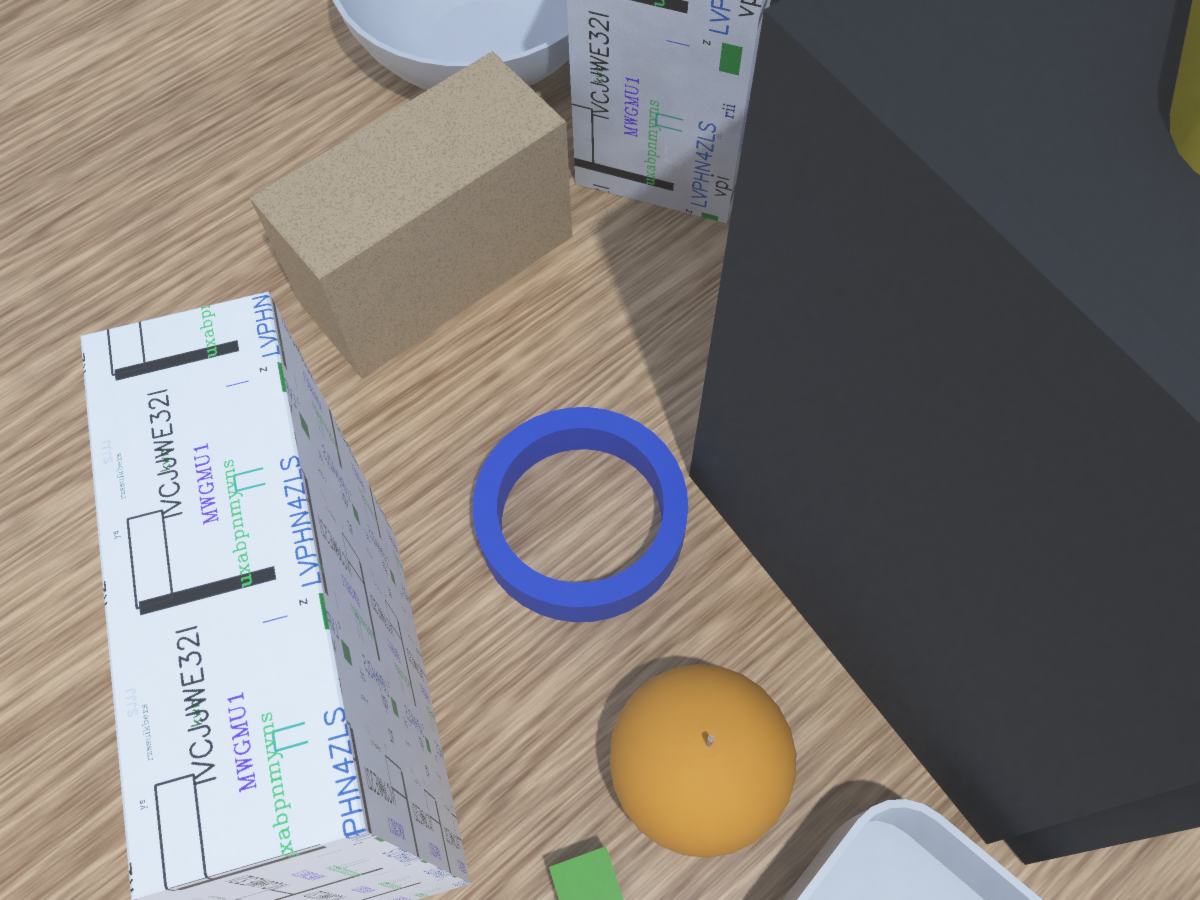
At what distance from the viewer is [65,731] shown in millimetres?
474

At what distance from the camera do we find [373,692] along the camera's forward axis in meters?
0.321

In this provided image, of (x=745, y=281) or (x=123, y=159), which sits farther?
(x=123, y=159)

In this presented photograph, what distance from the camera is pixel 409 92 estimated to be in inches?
24.70

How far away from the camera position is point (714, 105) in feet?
1.673

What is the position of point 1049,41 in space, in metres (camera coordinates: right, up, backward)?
(0.108, 0.098, -0.260)

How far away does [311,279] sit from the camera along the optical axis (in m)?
0.483

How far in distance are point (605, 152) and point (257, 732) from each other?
0.385 m

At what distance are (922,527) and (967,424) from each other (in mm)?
63

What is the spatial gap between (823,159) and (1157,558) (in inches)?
4.96

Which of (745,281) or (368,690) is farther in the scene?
(745,281)

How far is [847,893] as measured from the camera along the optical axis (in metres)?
0.440

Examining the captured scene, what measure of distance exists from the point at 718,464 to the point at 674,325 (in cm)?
10.9

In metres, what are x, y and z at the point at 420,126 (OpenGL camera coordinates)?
(-0.083, 0.150, -0.500)

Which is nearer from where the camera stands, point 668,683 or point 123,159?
point 668,683

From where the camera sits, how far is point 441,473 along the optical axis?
0.525m

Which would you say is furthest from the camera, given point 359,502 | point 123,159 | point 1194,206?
point 123,159

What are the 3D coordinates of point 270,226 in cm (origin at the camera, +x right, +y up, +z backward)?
(-14.8, 10.1, -48.6)

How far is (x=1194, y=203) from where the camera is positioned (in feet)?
0.785

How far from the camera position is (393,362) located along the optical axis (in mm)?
551

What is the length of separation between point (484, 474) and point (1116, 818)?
0.287 metres

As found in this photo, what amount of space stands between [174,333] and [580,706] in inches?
9.75

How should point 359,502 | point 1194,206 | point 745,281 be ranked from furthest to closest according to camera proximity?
point 359,502 > point 745,281 > point 1194,206
